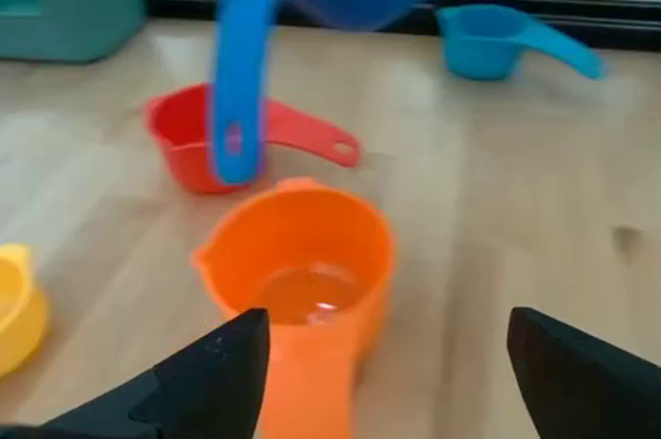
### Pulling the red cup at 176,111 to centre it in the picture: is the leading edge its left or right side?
right

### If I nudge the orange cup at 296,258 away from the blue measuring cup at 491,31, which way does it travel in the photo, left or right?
left

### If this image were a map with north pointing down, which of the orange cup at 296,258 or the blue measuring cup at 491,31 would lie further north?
the orange cup

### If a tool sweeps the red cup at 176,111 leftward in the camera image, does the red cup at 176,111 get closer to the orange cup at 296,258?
no

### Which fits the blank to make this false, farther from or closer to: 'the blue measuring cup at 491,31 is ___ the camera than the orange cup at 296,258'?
closer to

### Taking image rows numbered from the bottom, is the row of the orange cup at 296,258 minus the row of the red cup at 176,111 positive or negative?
negative

